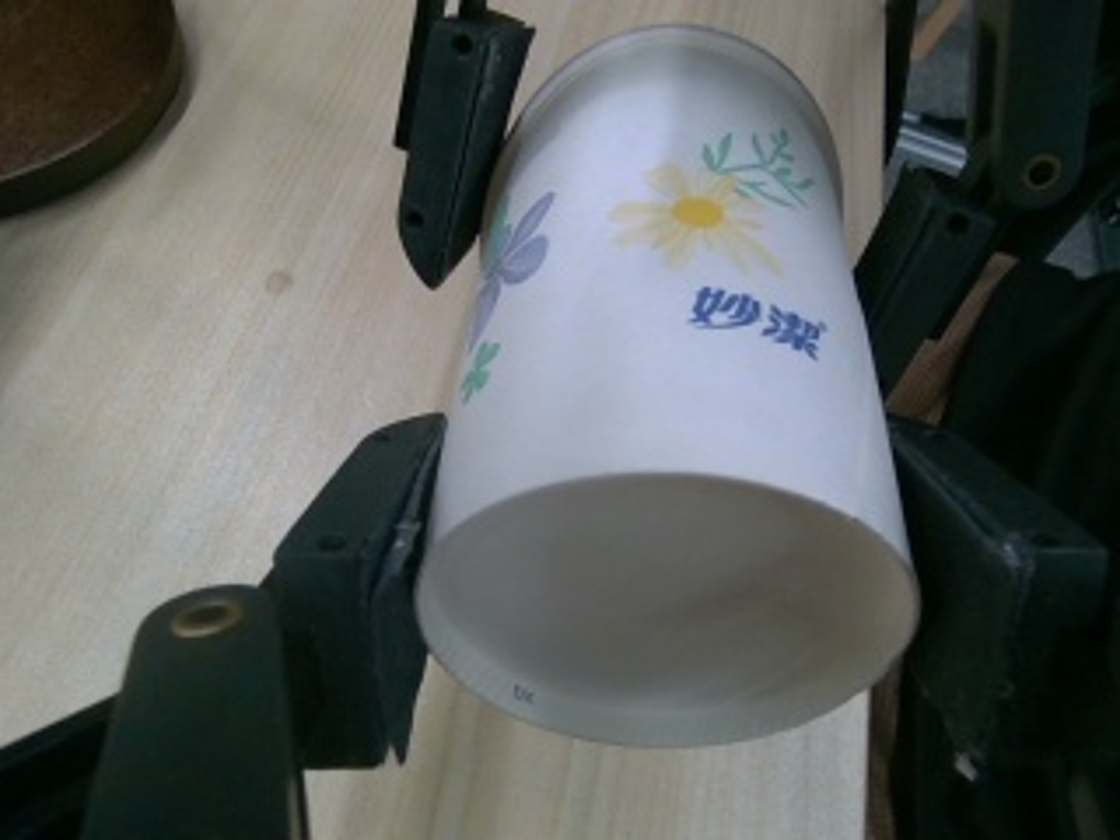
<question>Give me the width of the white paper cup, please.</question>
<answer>4.3 cm wide.</answer>
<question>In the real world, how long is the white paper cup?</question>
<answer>It measures roughly 8.9 cm.</answer>
